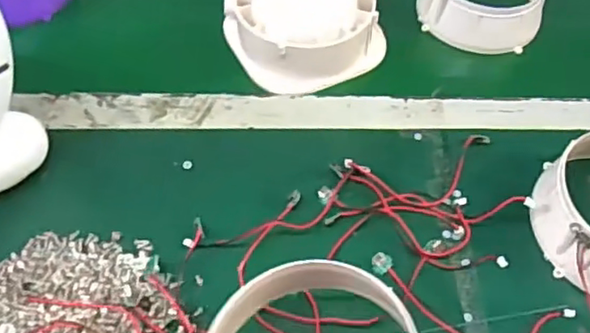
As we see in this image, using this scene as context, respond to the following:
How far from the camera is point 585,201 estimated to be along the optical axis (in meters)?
0.472

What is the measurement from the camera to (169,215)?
0.473 metres

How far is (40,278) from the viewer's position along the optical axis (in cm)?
43.0

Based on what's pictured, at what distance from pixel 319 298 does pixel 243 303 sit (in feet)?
0.273

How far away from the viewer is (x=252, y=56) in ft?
1.827

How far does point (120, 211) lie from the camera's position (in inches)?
18.72

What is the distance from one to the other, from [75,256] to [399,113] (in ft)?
0.899

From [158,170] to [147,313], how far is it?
118 millimetres

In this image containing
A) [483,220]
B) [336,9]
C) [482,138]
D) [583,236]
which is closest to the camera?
[583,236]

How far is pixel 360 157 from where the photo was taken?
1.637ft

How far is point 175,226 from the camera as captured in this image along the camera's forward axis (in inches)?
18.31

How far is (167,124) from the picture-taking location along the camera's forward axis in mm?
516

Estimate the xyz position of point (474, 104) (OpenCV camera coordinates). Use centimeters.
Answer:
(16.1, -5.5, 53.2)

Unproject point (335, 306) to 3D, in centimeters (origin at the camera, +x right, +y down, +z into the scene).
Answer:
(2.9, 9.2, 42.2)

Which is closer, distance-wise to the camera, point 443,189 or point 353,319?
point 353,319

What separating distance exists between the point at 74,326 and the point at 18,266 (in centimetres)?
6.8

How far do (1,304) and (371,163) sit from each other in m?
0.272

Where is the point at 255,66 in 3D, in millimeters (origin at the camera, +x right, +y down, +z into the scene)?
(-35, -92, 562)

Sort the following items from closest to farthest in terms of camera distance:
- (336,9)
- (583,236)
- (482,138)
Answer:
(583,236) < (482,138) < (336,9)

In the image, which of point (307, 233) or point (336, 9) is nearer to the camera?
point (307, 233)

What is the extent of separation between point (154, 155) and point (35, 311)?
0.142m

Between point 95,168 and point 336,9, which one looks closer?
point 95,168

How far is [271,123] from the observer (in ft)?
1.704
